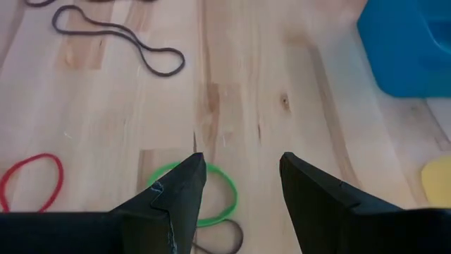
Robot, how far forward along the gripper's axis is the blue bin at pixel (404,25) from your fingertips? Approximately 0.112 m.
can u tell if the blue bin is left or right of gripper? The blue bin? right.
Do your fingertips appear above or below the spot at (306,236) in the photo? The fingertips appear above the spot at (306,236) in the photo.
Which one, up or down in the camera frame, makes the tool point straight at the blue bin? Up from the camera's view.
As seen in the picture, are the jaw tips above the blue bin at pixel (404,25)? No.
